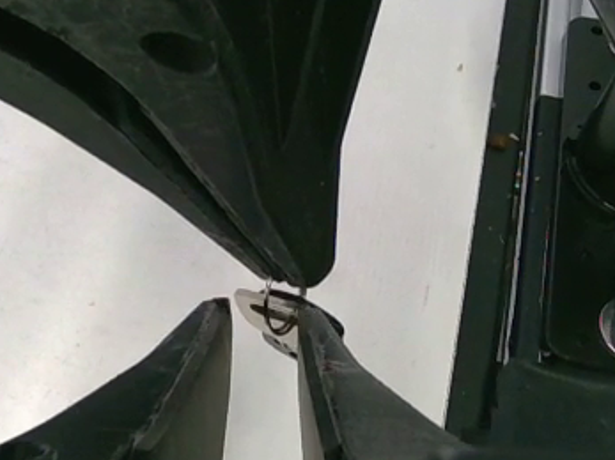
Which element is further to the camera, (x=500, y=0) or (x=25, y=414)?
(x=500, y=0)

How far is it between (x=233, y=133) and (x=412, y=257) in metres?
0.227

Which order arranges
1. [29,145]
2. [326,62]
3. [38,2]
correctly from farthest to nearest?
1. [29,145]
2. [326,62]
3. [38,2]

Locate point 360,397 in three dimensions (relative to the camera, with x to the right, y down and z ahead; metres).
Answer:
(0.007, 0.022, 0.093)

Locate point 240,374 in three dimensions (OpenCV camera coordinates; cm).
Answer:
(-2.8, 5.9, 28.4)

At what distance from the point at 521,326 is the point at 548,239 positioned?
0.045 m

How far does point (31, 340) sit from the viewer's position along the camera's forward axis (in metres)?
0.290

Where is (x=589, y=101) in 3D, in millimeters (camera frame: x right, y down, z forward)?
(139, -63, 348)

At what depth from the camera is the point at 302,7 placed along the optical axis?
10.6cm

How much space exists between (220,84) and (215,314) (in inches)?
2.51

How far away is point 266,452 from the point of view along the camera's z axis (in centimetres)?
26.9

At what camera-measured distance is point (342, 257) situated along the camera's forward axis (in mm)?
313

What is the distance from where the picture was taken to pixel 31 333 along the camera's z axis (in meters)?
0.291

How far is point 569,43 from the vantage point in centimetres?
36.8

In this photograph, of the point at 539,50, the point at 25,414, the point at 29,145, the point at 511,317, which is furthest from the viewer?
the point at 539,50

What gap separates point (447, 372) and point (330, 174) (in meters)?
0.179

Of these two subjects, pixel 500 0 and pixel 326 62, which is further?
pixel 500 0

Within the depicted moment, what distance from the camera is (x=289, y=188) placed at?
0.118m

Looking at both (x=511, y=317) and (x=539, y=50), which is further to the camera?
(x=539, y=50)

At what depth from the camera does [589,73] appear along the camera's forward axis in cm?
35.8

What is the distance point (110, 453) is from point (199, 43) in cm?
4.5

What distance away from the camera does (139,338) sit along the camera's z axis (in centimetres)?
29.1

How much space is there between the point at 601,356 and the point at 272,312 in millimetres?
187
